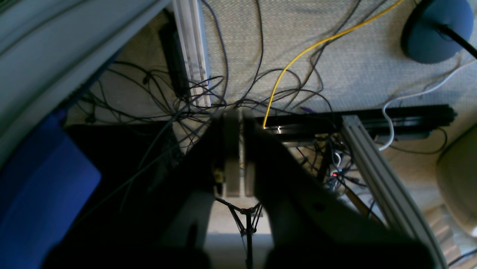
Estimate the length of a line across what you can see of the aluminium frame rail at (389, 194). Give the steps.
Actual size ≈ 8.4 cm
Edge pixels: (376, 203), (403, 186)
Size in the image = sqrt((403 - 376)^2 + (203 - 186)^2) = 32 px
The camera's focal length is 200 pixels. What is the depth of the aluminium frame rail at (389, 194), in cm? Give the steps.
Distance = focal length * actual size / size in the image = 200 * 8.4 / 32 = 52.5 cm
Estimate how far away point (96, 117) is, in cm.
82.2
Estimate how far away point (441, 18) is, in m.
0.550
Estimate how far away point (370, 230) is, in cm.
5.1
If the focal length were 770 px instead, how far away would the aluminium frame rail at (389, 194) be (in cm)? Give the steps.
Distance = focal length * actual size / size in the image = 770 * 8.4 / 32 = 202.1 cm
